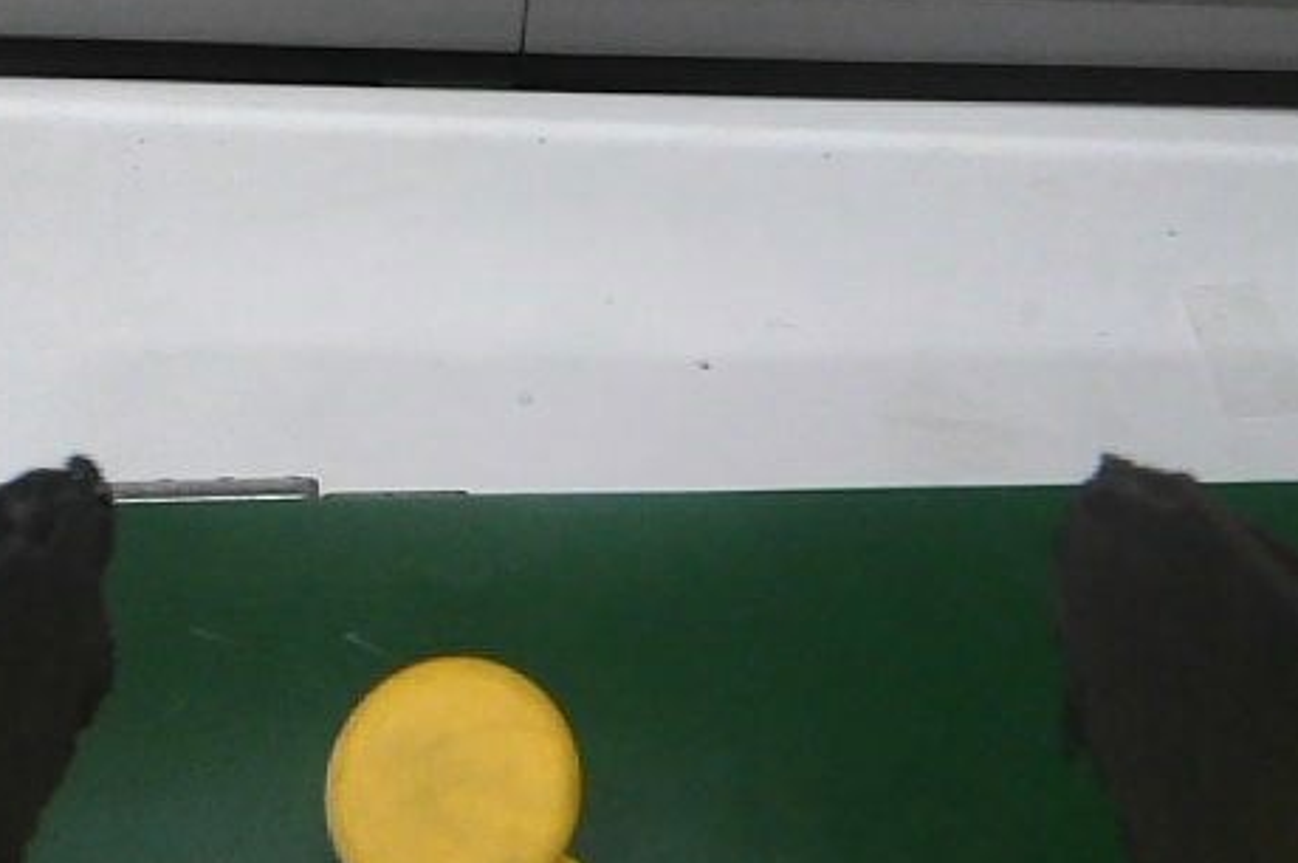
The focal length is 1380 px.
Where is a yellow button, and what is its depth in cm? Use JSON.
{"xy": [455, 776], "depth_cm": 21.9}
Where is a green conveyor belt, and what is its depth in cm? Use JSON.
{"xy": [805, 683], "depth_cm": 29.3}
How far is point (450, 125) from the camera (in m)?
0.455
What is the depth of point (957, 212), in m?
0.455
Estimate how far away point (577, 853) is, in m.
0.271
